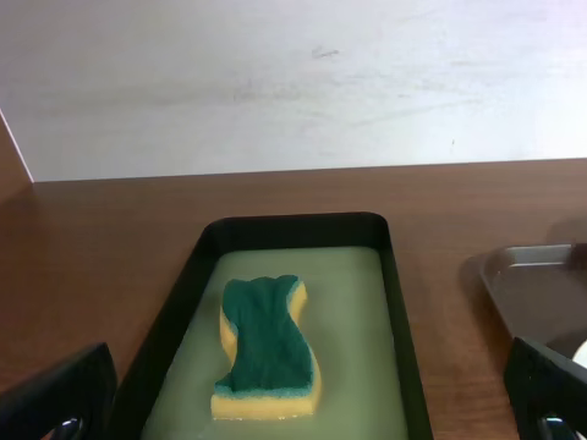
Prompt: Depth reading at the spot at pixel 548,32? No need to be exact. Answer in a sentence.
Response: The spot at pixel 548,32 sits about 49cm away.

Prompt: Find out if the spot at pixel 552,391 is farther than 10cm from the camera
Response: No.

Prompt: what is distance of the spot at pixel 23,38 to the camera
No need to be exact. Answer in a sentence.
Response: Its depth is about 58cm.

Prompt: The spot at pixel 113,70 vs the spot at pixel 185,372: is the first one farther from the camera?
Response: Yes.

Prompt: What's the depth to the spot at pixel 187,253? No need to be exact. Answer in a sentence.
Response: The camera is 46cm from the spot at pixel 187,253.

